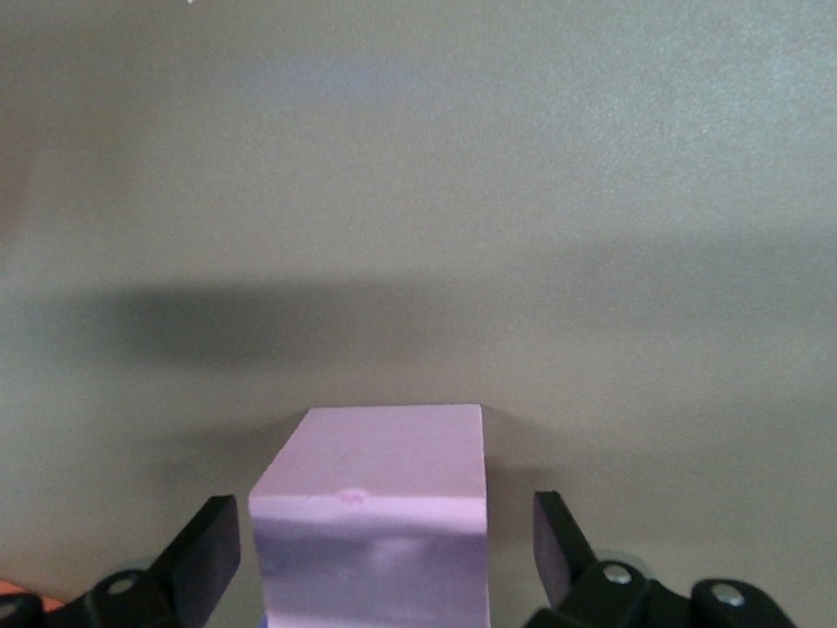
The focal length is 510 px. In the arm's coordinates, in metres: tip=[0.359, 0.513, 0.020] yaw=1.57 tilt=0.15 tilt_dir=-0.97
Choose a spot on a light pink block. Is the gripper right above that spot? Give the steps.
Light pink block: at (379, 523)
Going straight down, the gripper lands at: (388, 500)
Error right in the image ≈ 0.006 m
Error up in the image ≈ 0.019 m (measured in the arm's xy plane; from this camera angle, the point appears below the landing spot)
Image right, in the arm's axes = (cos(yaw), sin(yaw)) = (cos(1.57), sin(1.57)) = (0.001, 1.000)
Image up, in the arm's axes = (-sin(yaw), cos(yaw)) = (-1.000, 0.001)
Move = error right * image right + error up * image up = 0.006 * (0.001, 1.000) + 0.019 * (-1.000, 0.001) = (-0.019, 0.006) m
Target = tip + move = (0.359, 0.513) + (-0.019, 0.006) = (0.340, 0.519) m
Length of the move = sqrt((-0.019)^2 + 0.006^2) = 0.01992 m
Lined up (within 0.02 m)? 0.01992 < 0.02, so yes
